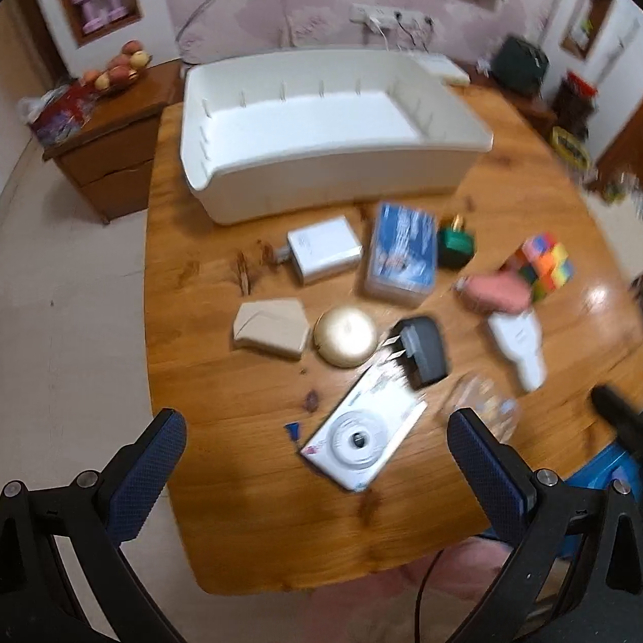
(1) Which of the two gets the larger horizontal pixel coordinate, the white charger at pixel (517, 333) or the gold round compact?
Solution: the white charger
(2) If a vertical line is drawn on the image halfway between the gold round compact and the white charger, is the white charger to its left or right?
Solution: right
